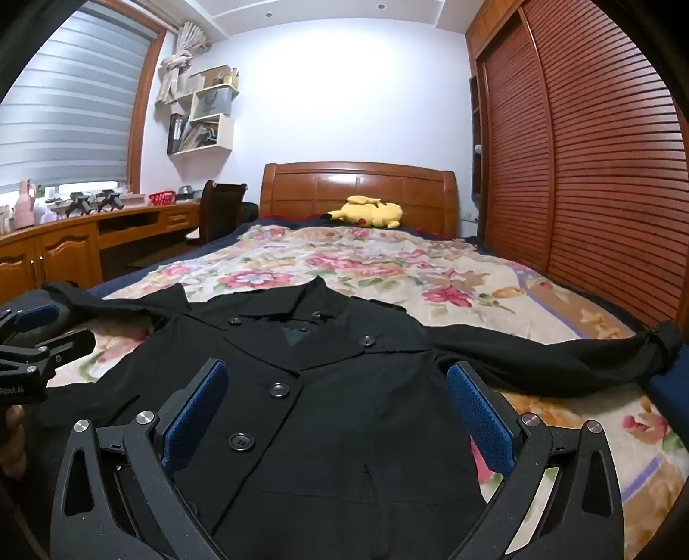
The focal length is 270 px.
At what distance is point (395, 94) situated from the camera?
1.669 meters

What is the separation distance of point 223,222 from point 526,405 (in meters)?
1.603

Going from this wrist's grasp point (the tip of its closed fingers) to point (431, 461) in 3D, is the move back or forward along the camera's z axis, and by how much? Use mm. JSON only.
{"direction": "forward", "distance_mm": 36}

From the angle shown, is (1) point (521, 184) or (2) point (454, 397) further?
(1) point (521, 184)

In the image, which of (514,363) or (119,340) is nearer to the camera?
(514,363)

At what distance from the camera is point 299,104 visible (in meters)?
1.772

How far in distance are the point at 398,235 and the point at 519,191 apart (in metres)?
0.765

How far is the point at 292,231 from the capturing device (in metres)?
1.624

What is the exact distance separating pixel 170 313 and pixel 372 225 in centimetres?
141.7

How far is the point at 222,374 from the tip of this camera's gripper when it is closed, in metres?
0.057

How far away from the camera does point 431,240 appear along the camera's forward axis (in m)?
1.587

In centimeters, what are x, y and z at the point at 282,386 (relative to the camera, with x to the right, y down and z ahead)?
(-6.4, 11.9, 29.3)

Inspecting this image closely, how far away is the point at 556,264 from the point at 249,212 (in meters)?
1.905

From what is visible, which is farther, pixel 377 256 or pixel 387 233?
pixel 387 233

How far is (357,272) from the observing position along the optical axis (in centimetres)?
85.3

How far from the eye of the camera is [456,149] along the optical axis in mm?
1737

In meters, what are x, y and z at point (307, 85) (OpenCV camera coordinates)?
(-0.246, -1.643, 1.712)

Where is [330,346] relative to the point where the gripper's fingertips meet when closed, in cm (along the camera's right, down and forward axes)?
(-1.1, 5.4, 25.9)

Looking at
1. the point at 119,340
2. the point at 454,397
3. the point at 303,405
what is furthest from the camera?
the point at 119,340

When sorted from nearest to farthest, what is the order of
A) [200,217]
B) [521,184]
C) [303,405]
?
1. [303,405]
2. [521,184]
3. [200,217]

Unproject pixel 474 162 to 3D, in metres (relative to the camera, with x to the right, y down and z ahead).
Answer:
(1.078, -0.966, 1.715)

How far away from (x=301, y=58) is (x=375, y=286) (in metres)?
2.187

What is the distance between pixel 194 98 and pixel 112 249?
59.31 inches

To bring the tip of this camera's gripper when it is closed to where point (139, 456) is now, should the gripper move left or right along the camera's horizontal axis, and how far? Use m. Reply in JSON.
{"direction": "left", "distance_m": 0.055}

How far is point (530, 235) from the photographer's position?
0.959m

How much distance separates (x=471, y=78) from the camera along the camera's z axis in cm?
147.3

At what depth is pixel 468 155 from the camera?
173.5cm
